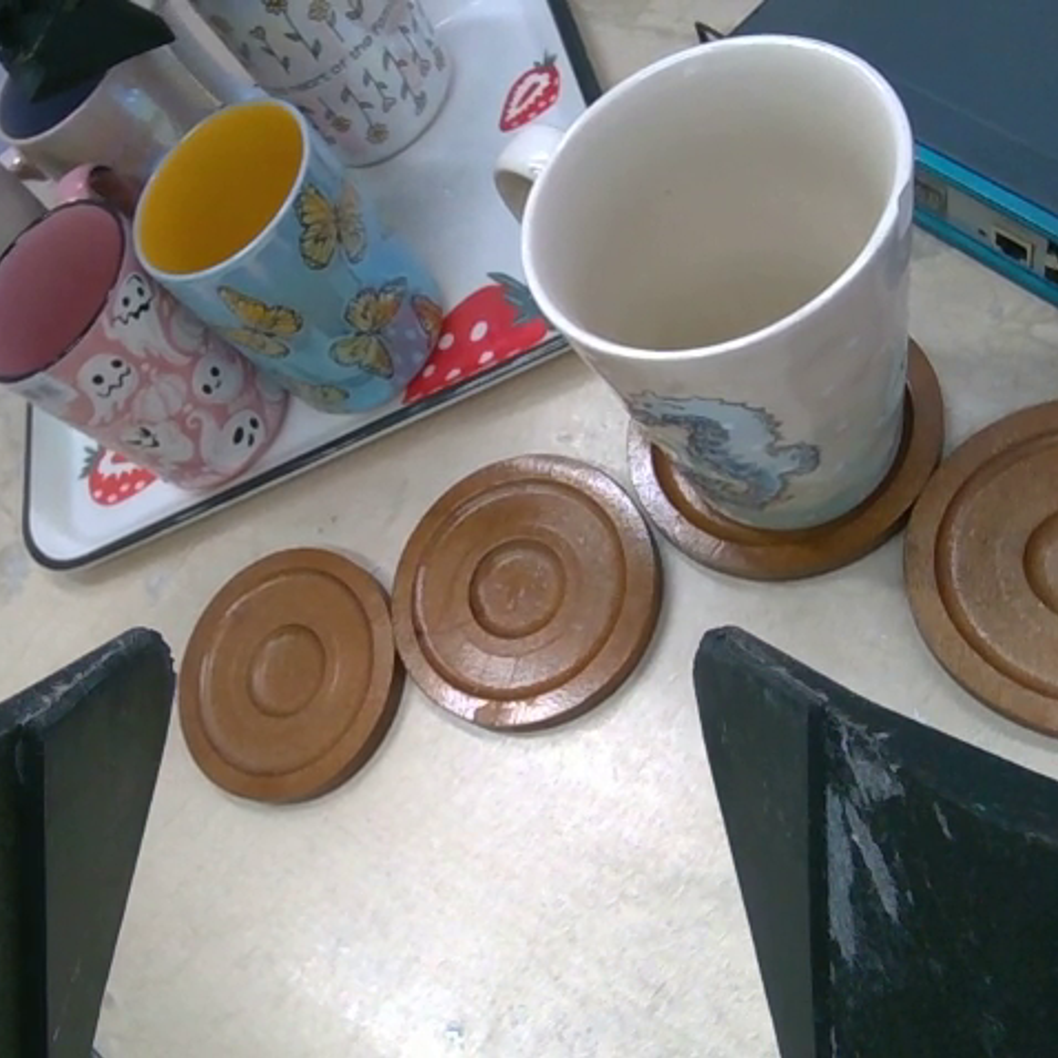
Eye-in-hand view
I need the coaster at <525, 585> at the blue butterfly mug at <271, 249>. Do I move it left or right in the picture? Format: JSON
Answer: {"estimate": "left"}
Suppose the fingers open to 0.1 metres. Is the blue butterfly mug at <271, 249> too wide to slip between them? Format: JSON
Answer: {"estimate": false}
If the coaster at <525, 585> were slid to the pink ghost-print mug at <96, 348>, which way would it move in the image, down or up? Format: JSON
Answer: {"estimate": "up"}
